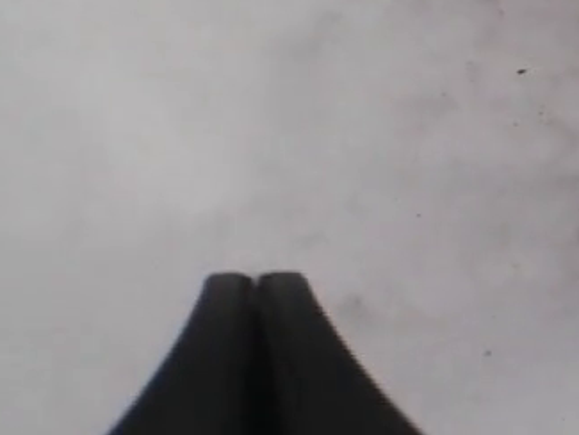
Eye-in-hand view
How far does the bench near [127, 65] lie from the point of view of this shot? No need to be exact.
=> Depth: 0.30 meters.
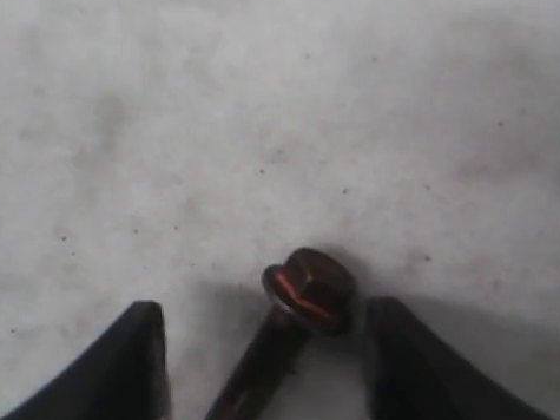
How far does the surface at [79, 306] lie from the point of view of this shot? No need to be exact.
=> Depth: 0.14 meters.
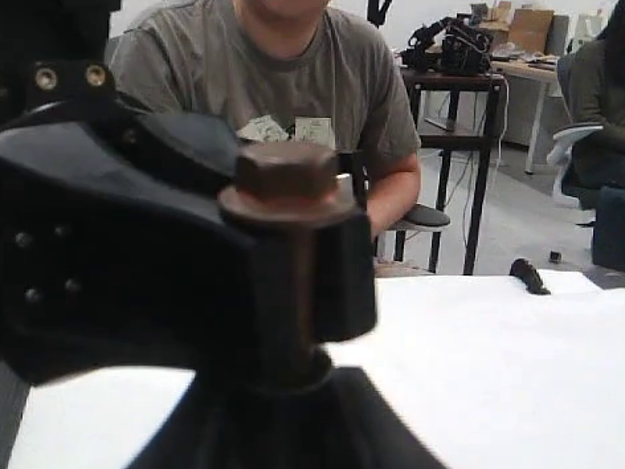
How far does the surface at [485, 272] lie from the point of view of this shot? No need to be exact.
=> Depth: 2.71 meters.
